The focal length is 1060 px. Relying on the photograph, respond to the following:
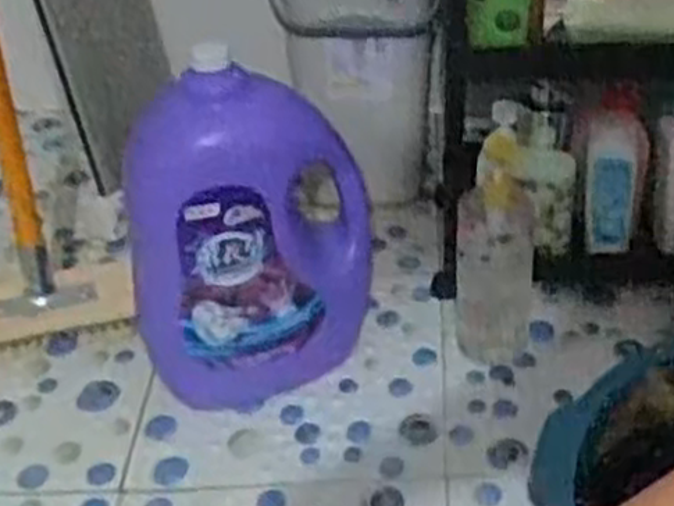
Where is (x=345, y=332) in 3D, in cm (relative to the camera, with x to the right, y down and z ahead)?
(1.1, 7.9, 108.8)

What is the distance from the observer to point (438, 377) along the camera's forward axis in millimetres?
1092

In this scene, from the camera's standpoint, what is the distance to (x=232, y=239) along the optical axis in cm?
94.0

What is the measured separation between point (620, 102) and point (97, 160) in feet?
1.859

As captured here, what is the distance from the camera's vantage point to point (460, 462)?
1015mm

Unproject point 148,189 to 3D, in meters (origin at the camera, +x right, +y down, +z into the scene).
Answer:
(-0.170, -0.060, 1.018)

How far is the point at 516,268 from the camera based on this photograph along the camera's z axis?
1034mm

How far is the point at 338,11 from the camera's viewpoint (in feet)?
3.631

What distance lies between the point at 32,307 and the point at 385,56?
0.439m

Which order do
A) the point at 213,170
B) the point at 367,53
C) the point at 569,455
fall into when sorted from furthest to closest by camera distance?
1. the point at 367,53
2. the point at 213,170
3. the point at 569,455

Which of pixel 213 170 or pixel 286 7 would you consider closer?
pixel 213 170

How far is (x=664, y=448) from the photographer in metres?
0.771

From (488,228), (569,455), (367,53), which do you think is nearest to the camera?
(569,455)

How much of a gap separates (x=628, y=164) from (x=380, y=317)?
0.312 m

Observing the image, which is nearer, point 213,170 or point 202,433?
point 213,170

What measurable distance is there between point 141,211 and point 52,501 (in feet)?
0.874

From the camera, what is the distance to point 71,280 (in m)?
1.134

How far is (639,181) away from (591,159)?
0.184 feet

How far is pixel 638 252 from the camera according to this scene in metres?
1.106

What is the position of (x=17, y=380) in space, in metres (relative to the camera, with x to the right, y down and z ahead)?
(-0.309, 0.122, 1.136)

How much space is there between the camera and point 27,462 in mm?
1054

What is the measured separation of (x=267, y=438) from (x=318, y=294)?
5.68 inches

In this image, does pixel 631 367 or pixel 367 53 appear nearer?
pixel 631 367
